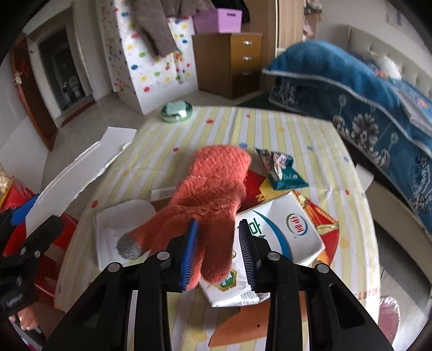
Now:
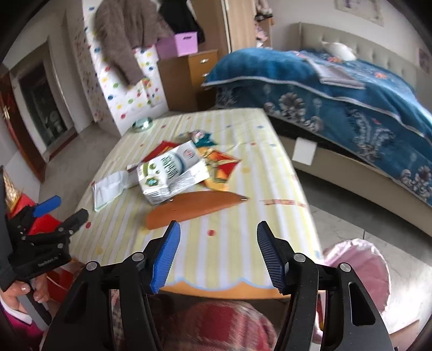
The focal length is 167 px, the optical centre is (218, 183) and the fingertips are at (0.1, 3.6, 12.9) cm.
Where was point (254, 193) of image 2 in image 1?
[351, 283]
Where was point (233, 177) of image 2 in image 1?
[334, 257]
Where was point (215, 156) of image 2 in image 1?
[312, 214]
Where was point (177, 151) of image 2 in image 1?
[272, 213]
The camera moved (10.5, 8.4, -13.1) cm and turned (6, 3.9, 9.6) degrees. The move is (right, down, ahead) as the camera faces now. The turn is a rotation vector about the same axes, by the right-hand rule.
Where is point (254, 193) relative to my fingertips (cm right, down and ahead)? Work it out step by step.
Match in image 1: (351, 283)
Lens distortion: too large to triangulate
Depth ≈ 24.7 cm
Right of the camera = (x − centre x) × depth ÷ focal length = (254 − 218) × 24.7 ÷ 167 = 5.3 cm
Down from the camera = (y − centre y) × depth ÷ focal length = (193 − 183) × 24.7 ÷ 167 = 1.5 cm
From the fingertips = (right, down, depth) − fingertips = (5.3, 1.5, 24.7) − (0.1, 3.6, 12.9) = (5.2, -2.1, 11.8) cm
Between the fingers? no
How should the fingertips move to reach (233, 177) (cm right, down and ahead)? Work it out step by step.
Match in image 1: (334, 257)
Lens distortion: too large to triangulate
Depth ≈ 27.5 cm
Right of the camera ≈ 2.6 cm
Down from the camera ≈ -1.1 cm
From the fingertips = (right, down, depth) − fingertips = (2.6, -1.1, 27.5) − (0.1, 3.6, 12.9) = (2.5, -4.7, 14.6) cm
Between the fingers? no
